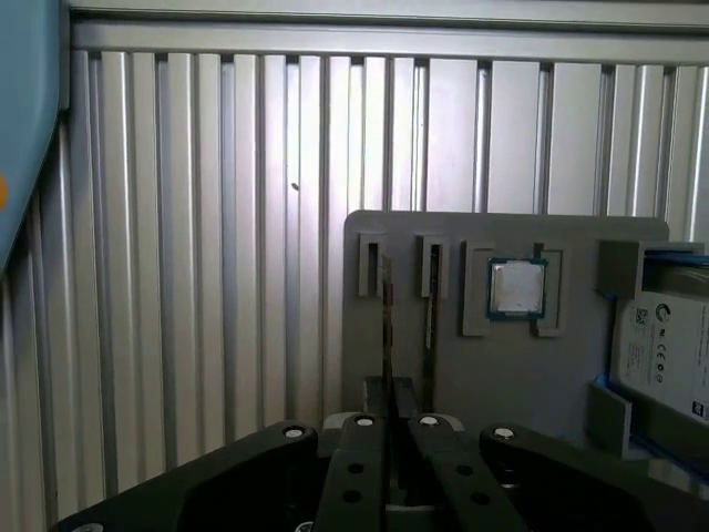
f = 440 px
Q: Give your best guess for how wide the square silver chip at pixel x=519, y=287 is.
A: 35 mm
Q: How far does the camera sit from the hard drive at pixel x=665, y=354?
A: 230 mm
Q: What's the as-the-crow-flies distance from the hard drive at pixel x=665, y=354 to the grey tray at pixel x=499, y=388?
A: 93 mm
